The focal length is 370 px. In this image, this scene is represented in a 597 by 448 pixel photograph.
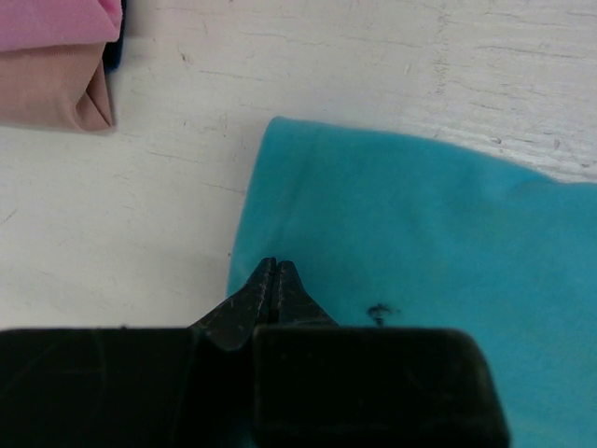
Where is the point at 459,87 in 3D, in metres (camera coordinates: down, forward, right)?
(-0.052, 0.134, 0.062)

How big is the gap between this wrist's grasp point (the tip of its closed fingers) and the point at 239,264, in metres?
0.023

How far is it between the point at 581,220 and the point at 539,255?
0.056ft

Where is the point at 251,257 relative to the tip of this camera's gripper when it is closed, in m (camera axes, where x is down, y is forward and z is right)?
(-0.004, 0.012, -0.012)

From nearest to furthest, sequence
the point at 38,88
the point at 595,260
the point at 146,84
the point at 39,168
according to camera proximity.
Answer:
the point at 595,260 < the point at 38,88 < the point at 146,84 < the point at 39,168

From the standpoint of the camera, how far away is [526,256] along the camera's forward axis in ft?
0.426

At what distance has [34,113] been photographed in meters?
0.155

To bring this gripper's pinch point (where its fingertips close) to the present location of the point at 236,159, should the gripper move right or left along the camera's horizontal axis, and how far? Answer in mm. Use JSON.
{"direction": "left", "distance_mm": 19}

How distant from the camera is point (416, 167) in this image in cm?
13.7

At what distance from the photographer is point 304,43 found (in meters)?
0.147

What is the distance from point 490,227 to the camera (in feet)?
0.433

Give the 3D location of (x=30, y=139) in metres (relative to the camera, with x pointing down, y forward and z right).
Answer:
(-0.046, 0.191, -0.138)

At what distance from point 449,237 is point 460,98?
51mm

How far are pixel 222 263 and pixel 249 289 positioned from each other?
2.54 inches

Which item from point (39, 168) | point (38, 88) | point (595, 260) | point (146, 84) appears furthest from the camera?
point (39, 168)

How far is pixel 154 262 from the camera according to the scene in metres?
0.179

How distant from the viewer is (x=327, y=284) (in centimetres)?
15.1

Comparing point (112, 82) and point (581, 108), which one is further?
point (112, 82)

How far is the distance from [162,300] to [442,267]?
12.9 cm

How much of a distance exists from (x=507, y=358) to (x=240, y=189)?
12.5 cm

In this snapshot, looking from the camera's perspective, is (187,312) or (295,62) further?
(187,312)

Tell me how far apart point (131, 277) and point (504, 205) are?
16.9 cm

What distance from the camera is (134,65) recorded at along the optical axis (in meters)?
0.169

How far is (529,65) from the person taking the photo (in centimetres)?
12.7

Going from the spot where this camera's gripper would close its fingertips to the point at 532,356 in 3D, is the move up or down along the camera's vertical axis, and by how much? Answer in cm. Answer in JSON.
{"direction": "down", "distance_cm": 3.0}

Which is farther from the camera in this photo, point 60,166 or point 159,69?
point 60,166

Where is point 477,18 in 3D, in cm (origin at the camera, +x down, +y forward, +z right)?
(-7.5, 13.0, 6.6)
